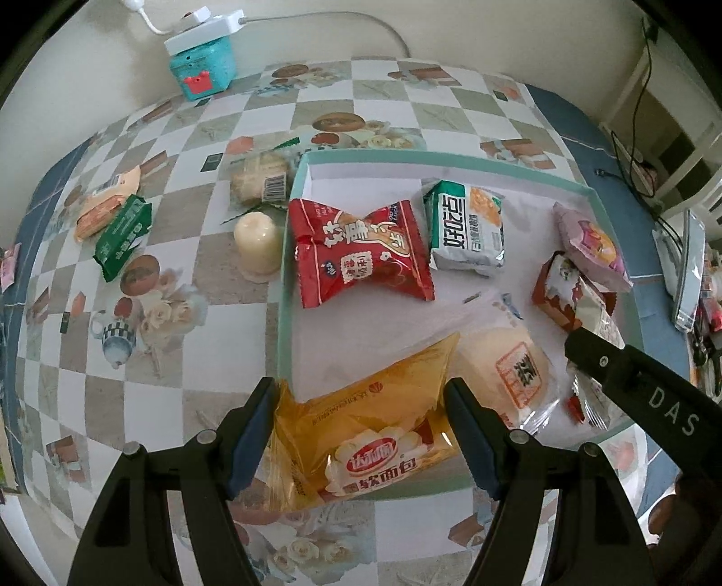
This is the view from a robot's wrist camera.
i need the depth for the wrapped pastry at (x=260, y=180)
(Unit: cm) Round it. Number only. 19
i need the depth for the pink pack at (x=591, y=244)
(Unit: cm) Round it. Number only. 14
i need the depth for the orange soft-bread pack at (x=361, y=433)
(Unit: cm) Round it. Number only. 10
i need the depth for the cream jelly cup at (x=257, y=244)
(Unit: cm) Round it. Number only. 17
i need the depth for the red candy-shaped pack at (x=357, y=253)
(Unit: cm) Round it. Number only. 15
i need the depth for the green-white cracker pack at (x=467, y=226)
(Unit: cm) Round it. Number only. 17
